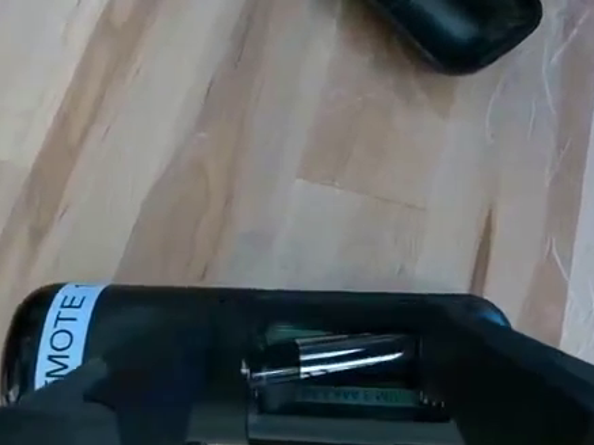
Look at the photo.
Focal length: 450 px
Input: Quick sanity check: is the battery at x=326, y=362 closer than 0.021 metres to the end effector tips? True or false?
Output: True.
